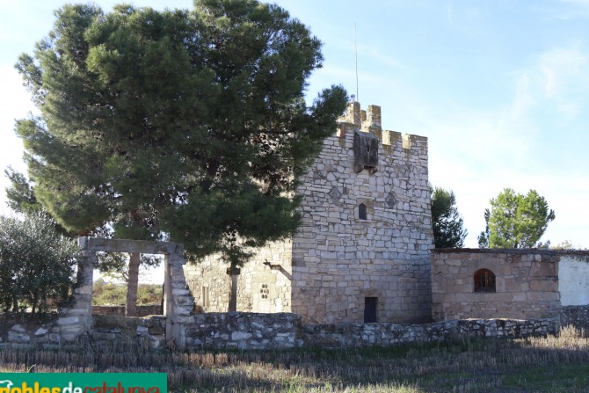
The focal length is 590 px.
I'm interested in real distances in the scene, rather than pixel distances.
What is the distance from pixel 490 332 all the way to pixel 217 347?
650 centimetres

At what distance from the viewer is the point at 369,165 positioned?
17.7 meters

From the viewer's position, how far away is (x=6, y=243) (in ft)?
36.1

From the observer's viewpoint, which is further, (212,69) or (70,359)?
(212,69)

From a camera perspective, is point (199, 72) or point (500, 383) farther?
point (199, 72)

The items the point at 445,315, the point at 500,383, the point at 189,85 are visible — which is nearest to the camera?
the point at 500,383

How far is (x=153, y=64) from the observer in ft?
42.5

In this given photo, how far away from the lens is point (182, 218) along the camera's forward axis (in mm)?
12938

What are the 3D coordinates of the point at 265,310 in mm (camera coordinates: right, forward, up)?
(-806, 16729, -3235)

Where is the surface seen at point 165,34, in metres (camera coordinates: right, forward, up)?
(-3.04, 13.95, 3.83)

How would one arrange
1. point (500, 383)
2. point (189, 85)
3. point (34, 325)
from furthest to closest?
point (189, 85), point (34, 325), point (500, 383)

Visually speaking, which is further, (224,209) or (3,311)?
(224,209)

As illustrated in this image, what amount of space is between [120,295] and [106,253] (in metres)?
6.97

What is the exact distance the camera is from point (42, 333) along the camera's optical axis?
35.6 feet

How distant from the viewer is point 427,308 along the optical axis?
60.9ft

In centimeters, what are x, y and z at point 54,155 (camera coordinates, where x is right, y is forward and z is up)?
(-548, 1361, 95)

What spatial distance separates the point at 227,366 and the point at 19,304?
441 centimetres

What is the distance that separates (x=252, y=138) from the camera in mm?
15368

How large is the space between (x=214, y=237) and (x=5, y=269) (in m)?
4.29

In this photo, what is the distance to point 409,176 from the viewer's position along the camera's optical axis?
1899cm

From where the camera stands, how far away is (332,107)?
15.2 metres

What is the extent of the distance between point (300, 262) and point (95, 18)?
8.01 metres

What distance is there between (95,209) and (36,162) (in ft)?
6.52
